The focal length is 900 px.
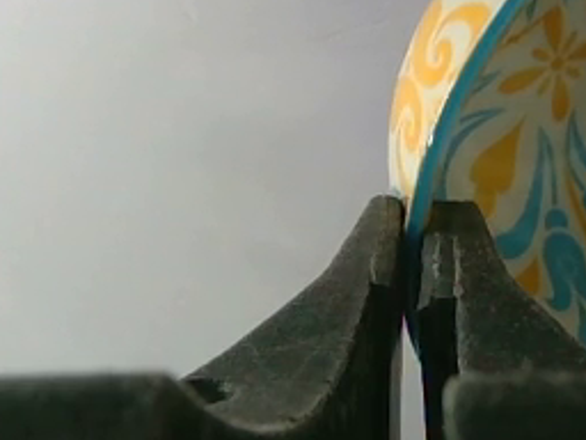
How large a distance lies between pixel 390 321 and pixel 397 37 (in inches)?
16.26

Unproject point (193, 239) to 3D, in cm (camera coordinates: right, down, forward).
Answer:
(-6.4, 1.1, 62.9)

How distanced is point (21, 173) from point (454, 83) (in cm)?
56.5

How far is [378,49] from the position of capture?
49.8 cm

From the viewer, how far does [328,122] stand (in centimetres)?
53.7

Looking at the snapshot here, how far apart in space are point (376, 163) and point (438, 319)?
448mm

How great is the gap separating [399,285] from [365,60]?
413mm

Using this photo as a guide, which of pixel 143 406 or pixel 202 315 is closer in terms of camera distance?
pixel 143 406

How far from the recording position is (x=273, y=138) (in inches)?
21.98

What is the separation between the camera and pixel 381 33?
1.613 ft

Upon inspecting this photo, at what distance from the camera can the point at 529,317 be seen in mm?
93

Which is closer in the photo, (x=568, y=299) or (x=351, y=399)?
(x=351, y=399)

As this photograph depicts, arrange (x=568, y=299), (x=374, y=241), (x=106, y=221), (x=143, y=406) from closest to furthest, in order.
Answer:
(x=143, y=406) < (x=374, y=241) < (x=568, y=299) < (x=106, y=221)

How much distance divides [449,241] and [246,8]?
16.42 inches

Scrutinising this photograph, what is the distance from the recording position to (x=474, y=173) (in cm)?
17.4

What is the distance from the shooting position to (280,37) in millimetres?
517

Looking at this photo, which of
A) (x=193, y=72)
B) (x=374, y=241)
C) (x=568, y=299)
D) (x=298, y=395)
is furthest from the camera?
(x=193, y=72)

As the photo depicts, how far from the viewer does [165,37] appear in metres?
0.546

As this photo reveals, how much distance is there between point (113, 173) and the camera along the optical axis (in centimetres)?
62.2

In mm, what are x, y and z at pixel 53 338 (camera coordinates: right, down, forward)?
(-175, 85, 738)

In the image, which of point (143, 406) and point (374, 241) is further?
point (374, 241)

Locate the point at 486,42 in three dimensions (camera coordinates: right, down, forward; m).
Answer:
(0.027, -0.025, 0.125)

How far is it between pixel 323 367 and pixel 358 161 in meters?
0.466
